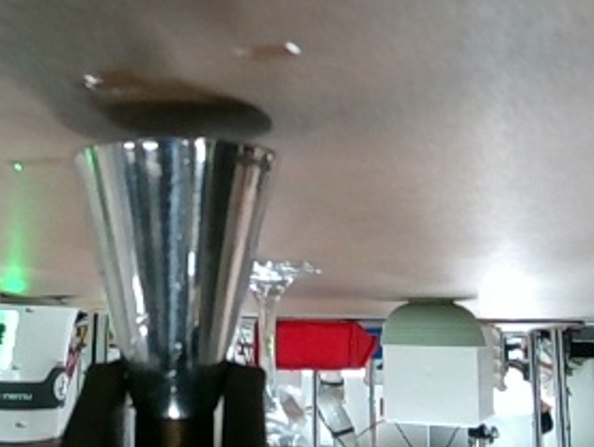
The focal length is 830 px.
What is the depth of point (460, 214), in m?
0.283
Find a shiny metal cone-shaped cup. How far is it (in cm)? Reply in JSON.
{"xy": [178, 206], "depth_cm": 14.9}
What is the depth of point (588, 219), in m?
0.291
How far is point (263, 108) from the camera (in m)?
0.154
